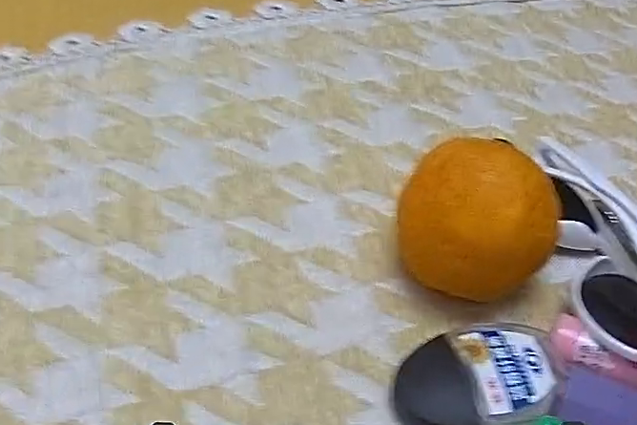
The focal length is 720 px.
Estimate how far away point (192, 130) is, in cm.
28.3
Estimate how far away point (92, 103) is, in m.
0.287
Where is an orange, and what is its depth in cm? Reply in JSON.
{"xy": [480, 210], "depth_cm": 21.0}
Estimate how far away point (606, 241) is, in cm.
24.9
